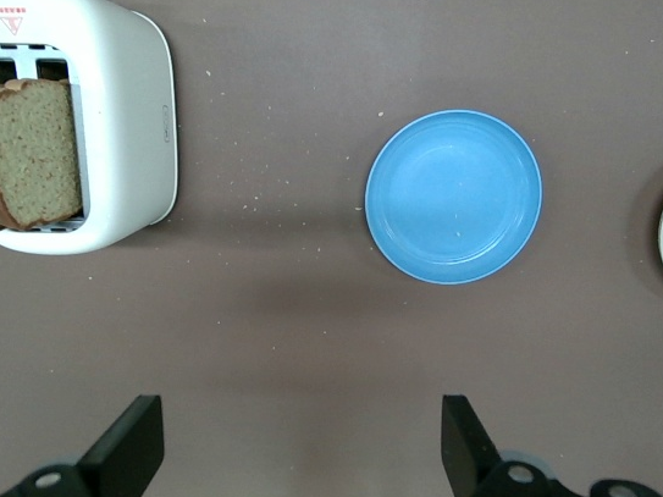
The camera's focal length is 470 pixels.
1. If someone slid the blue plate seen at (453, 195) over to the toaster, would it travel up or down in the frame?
up
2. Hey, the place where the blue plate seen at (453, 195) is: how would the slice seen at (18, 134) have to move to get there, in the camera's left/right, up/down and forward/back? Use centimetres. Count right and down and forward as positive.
(+36.3, +3.0, +21.2)
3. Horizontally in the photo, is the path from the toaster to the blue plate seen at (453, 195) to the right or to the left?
right
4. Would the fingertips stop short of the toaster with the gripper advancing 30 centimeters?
no
